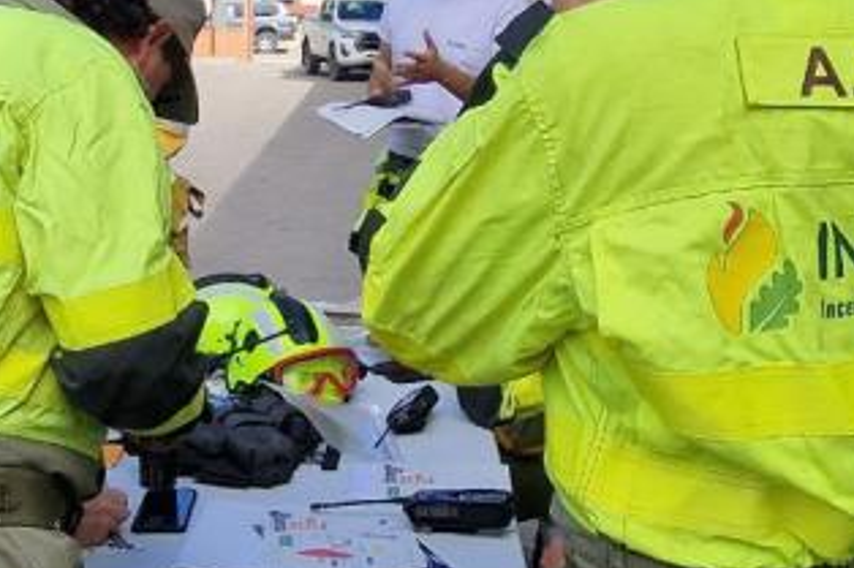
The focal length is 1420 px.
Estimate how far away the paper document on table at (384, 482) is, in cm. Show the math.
Opposite edges: (351, 484), (432, 481)
Real span ≈ 18.4 cm
Span in pixels = √((432 − 351)² + (484 − 481)²) = 81 px
Depth = focal length × real span ÷ span in pixels = 1420 × 18.4 ÷ 81 = 322.6 cm
